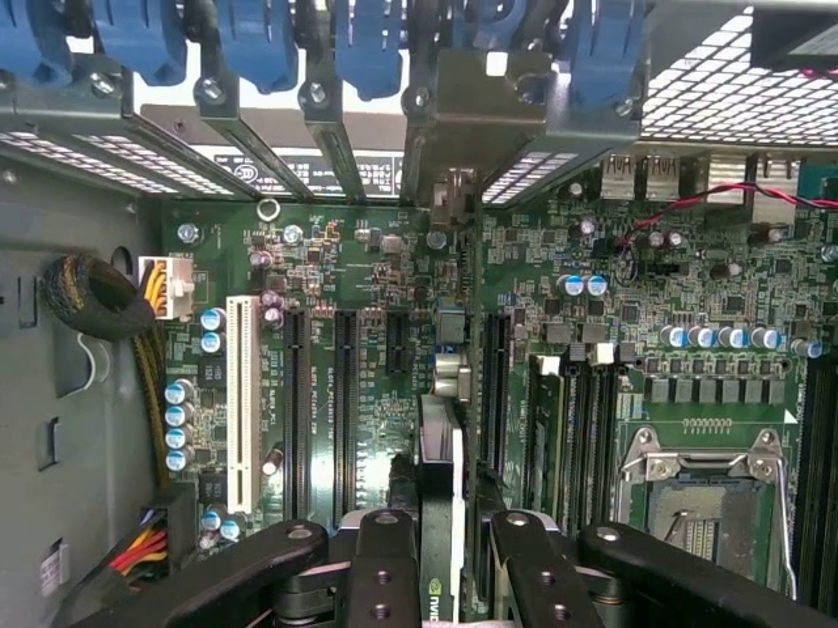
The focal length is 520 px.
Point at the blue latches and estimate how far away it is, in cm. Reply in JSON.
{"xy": [367, 41], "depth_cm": 8.8}
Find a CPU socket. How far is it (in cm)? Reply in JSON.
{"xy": [709, 483], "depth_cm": 22.4}
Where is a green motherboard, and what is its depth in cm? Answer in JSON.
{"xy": [327, 262], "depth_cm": 21.1}
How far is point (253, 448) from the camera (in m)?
0.21
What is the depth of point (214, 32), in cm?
9.4
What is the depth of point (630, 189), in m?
0.20
